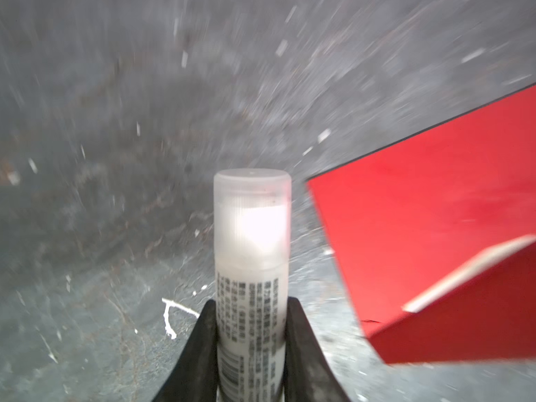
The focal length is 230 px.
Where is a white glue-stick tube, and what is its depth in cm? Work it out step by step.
Pixel: (254, 378)
Edge pixels: (216, 285), (287, 285)
Size in pixels = 287 - 216 = 71 px
Real size: about 2.4 cm
Depth = focal length * real size / size in pixels = 230 * 2.4 / 71 = 7.8 cm
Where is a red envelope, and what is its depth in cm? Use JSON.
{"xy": [453, 216], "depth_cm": 17.4}
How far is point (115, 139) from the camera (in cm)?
16.6
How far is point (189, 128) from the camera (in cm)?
17.0
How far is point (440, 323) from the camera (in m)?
0.16
